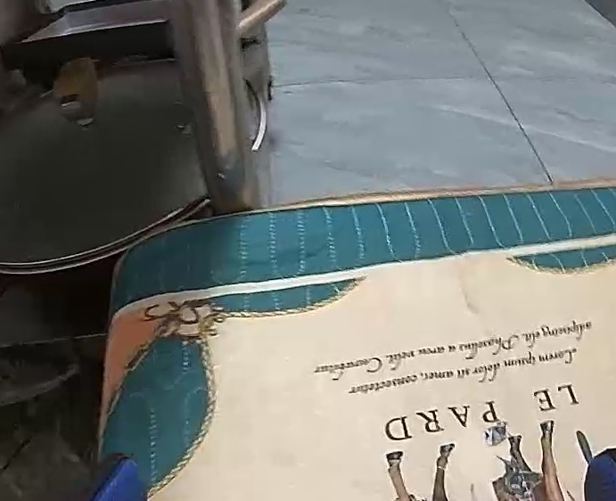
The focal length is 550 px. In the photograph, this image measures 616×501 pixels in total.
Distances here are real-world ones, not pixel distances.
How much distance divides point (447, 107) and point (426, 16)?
41.1cm

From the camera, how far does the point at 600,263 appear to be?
335 mm

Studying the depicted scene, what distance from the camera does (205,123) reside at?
0.330m

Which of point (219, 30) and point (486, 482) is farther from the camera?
point (219, 30)

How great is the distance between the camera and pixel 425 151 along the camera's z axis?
2.634ft

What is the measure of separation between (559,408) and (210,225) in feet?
0.804

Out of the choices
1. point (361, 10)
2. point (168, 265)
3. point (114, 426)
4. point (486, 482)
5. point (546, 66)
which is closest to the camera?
point (486, 482)

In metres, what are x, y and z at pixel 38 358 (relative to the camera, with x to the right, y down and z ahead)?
(-0.260, 0.096, 0.474)

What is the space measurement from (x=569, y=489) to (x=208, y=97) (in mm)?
297

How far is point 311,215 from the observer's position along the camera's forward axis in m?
0.369

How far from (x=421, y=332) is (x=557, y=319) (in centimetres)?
8.7

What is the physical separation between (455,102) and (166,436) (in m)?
0.789

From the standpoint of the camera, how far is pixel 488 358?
294 mm

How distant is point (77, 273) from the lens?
39.3cm

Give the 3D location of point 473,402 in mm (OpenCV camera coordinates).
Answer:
(88, 81, 277)

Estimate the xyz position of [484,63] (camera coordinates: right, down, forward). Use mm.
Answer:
(337, -375, 998)

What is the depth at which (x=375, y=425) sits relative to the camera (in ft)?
0.892

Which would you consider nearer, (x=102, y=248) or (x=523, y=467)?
(x=523, y=467)

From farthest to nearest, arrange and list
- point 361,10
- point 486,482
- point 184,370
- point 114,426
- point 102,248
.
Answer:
point 361,10, point 102,248, point 184,370, point 114,426, point 486,482

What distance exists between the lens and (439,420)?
0.884ft

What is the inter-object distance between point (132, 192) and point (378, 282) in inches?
8.56

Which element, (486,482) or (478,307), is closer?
(486,482)

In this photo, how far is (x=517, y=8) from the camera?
121.3cm
